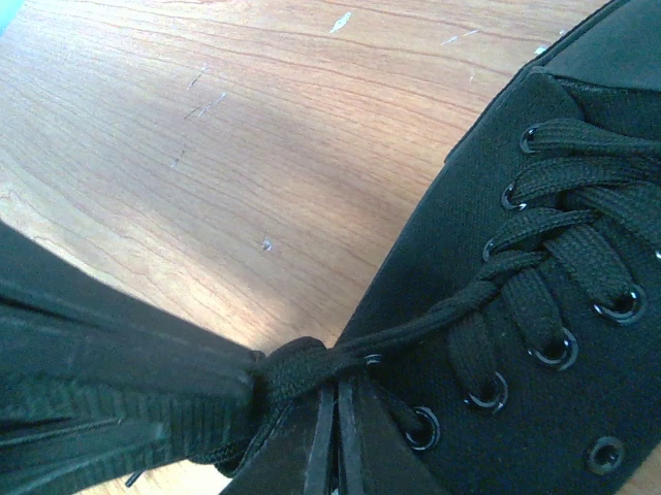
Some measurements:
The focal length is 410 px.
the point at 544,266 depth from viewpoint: 89 mm
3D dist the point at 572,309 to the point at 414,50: 143 mm
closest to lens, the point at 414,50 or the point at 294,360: the point at 294,360
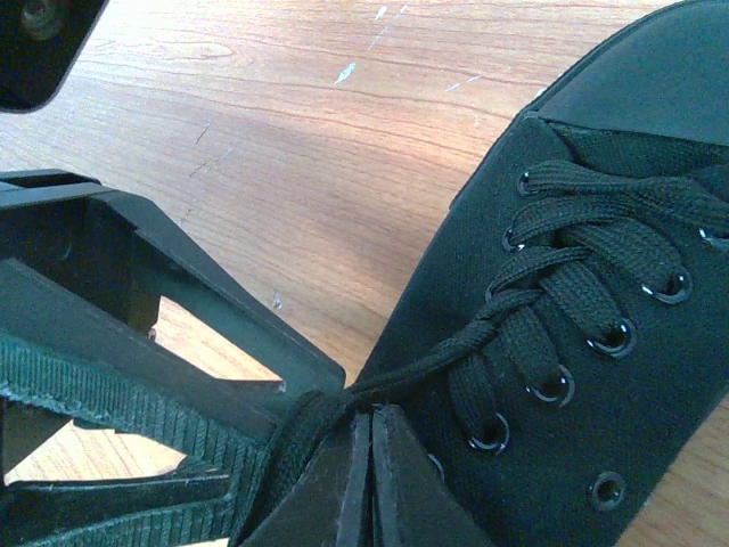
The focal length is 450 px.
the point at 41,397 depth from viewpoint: 67 mm
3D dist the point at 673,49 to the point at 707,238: 52 mm
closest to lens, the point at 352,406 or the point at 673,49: the point at 352,406
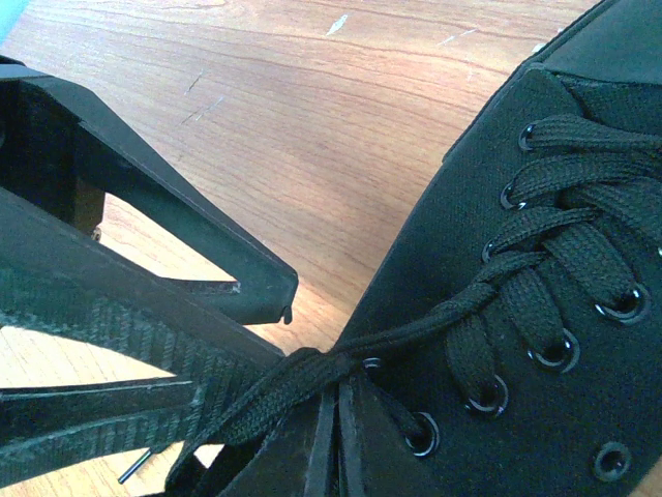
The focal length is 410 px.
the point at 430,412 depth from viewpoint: 87 mm
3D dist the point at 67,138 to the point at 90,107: 11 mm
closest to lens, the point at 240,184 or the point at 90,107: the point at 90,107
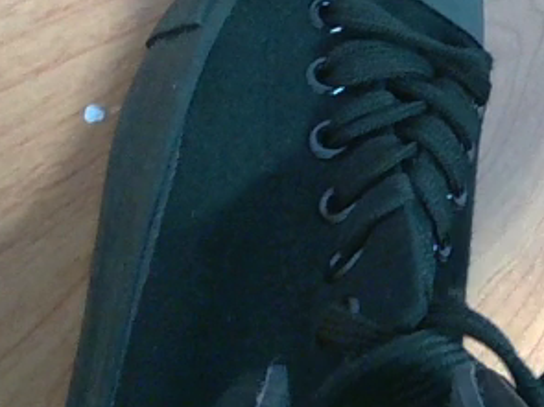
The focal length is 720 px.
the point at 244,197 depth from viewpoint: 147 mm
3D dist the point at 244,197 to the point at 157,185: 17 mm
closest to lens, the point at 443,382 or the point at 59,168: the point at 443,382
